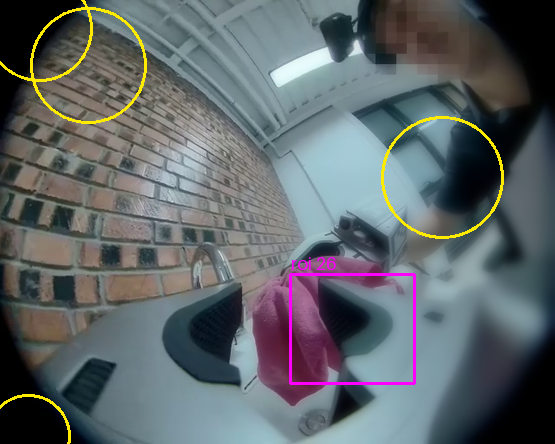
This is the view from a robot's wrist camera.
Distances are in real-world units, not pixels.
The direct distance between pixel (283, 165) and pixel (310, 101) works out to 3.9 feet.
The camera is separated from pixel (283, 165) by 6.0 feet.
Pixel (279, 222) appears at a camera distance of 3.4 feet.
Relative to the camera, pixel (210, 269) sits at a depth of 1.1 feet.
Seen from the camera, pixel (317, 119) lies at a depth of 5.5 feet.
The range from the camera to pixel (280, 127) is 5.6 feet.
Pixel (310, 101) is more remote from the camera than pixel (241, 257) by 3.8 feet.
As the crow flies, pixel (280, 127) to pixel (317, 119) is 2.0 feet.
